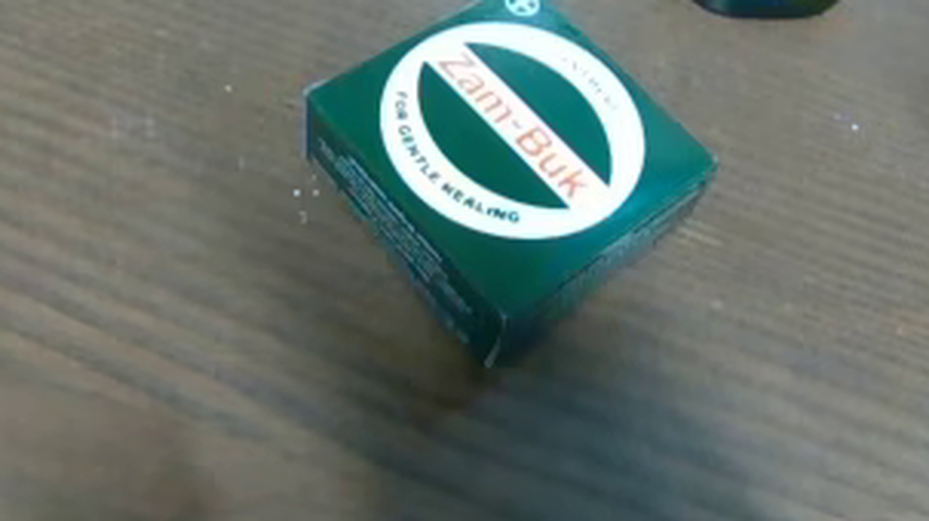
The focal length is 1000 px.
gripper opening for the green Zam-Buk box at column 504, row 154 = 6cm
